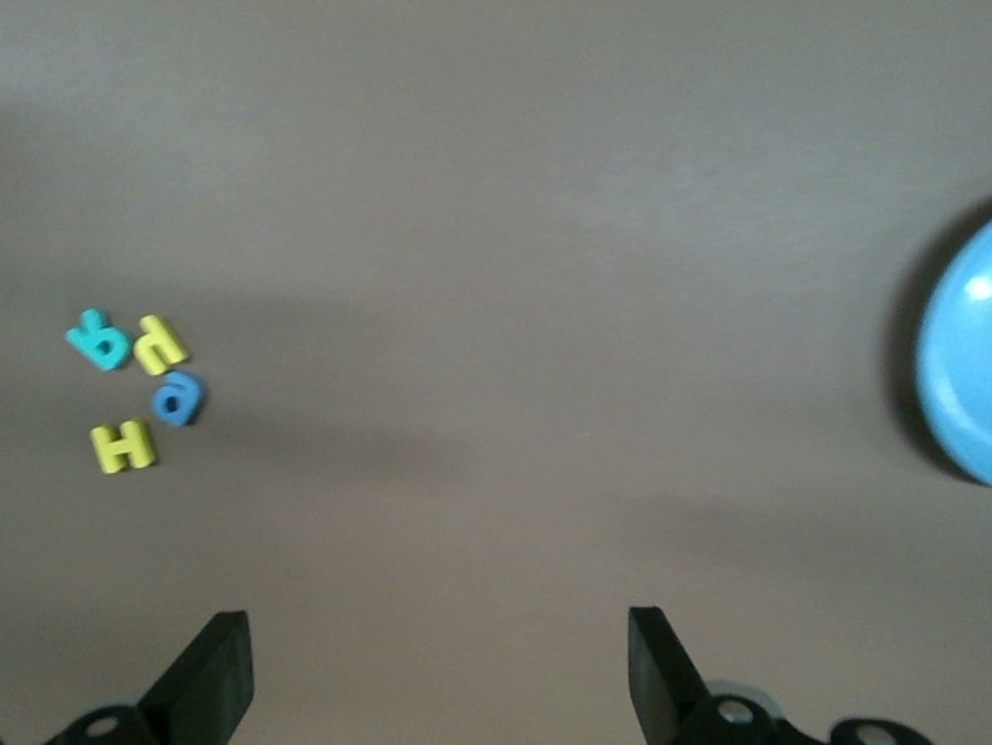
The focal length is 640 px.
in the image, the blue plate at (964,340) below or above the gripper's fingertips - Above.
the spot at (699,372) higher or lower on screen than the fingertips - Higher.
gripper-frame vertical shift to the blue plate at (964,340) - 5.9 cm up.
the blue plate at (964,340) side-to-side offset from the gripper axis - 31.4 cm to the right.
